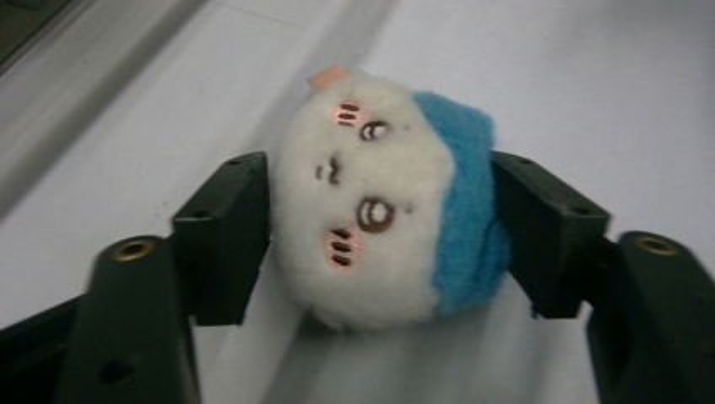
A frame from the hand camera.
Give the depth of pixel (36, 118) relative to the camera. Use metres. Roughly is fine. Around 0.13 m
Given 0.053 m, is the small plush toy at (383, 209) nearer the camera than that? No
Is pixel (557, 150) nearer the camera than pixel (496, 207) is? No
